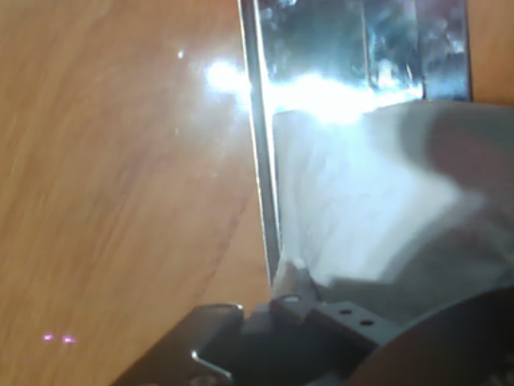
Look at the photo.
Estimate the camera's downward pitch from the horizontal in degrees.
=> 81
